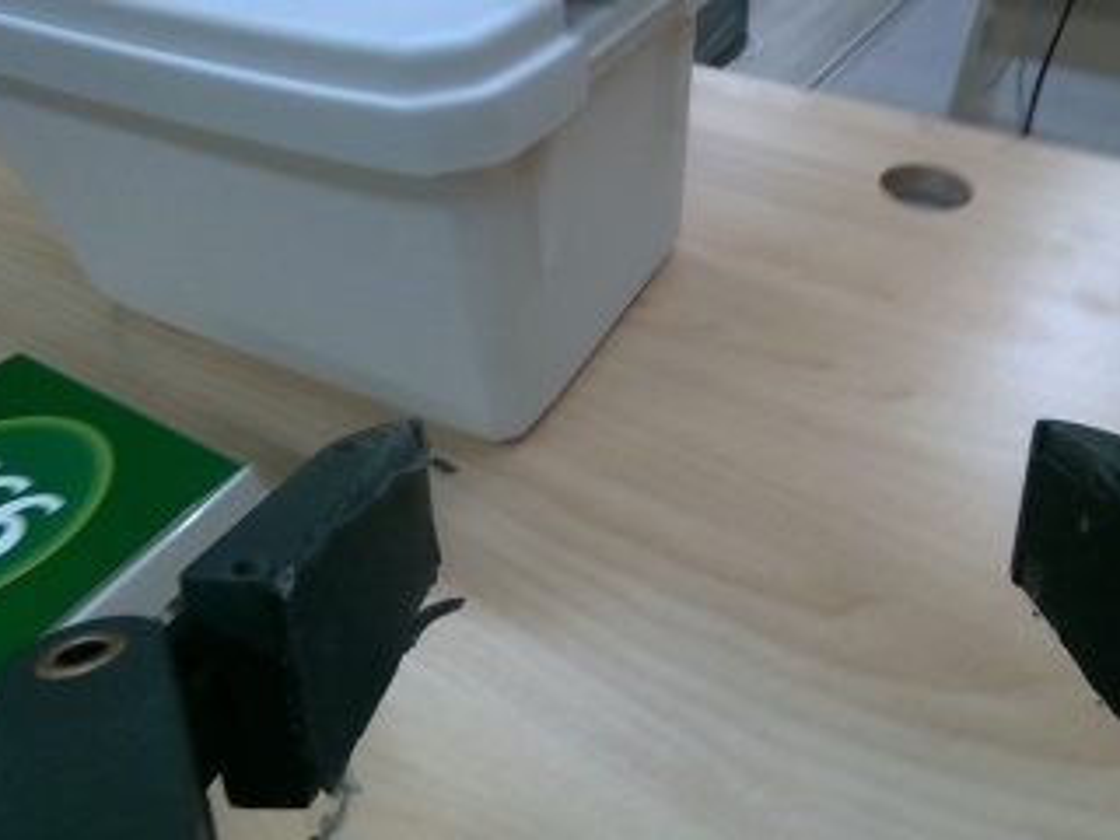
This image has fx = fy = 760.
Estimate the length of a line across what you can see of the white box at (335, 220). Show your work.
Real span ≈ 24.5 cm
Edges: (54, 220), (677, 220)
Span in pixels = 677 − 54 = 623 px
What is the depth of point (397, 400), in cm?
28.0
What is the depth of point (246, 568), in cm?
6.5
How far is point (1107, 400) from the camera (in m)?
0.297
